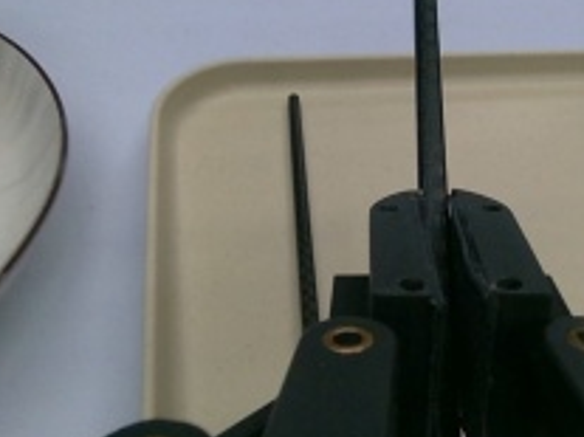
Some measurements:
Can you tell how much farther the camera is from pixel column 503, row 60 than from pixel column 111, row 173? 1.5 in
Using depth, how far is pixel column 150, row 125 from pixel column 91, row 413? 3.8 in
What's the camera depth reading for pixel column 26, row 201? 7.2 in
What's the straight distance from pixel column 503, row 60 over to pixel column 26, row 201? 7.4 in
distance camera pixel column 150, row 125 8.3 in
